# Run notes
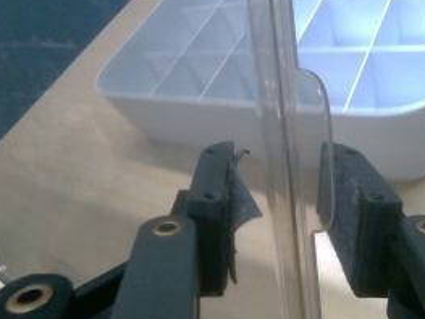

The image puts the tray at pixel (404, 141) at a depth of 20.0 cm.
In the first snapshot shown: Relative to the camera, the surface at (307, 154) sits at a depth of 8.4 cm.
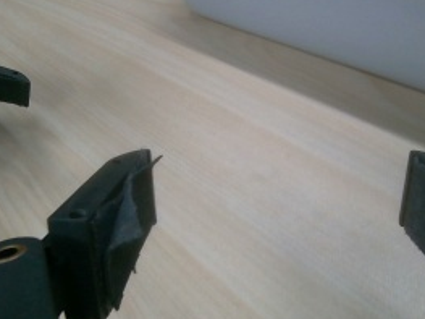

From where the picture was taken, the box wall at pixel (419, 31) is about 15.3 cm away.
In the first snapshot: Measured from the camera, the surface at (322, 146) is 8.5 cm away.
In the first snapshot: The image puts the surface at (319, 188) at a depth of 8.6 cm.
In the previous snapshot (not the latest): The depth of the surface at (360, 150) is 21.5 cm.
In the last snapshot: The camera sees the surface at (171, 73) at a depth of 26.2 cm.
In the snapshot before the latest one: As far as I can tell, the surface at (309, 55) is 26.8 cm from the camera.
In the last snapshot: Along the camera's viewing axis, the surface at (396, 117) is 18.3 cm out.
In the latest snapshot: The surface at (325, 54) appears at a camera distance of 21.5 cm.
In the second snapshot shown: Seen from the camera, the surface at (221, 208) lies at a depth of 19.2 cm.
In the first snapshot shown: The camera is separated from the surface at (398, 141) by 20.1 cm.
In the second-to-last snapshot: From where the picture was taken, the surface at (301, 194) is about 8.6 cm away.
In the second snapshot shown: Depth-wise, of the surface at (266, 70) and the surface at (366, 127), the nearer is the surface at (366, 127).
